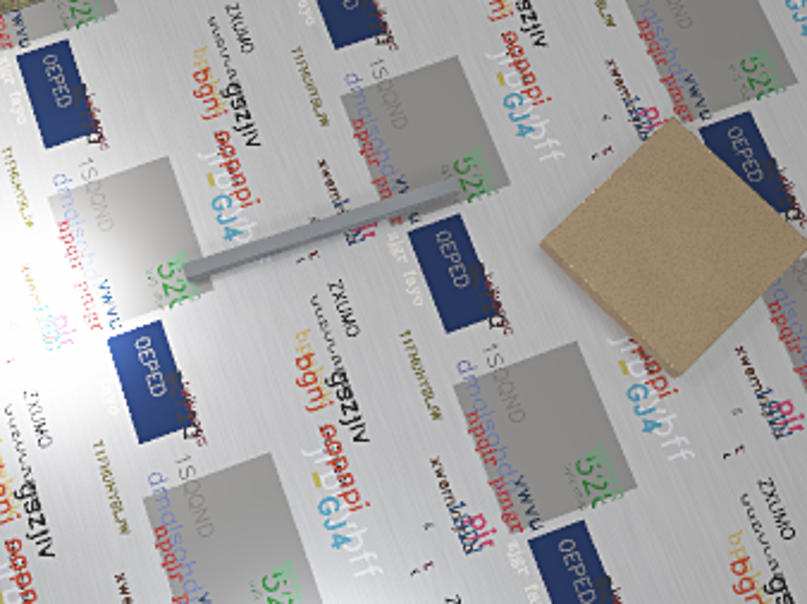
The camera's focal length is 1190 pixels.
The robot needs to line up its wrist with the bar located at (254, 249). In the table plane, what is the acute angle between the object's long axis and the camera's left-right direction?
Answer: 19 degrees
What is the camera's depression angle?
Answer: 79 degrees
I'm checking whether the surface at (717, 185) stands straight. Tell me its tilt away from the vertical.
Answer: 90 degrees
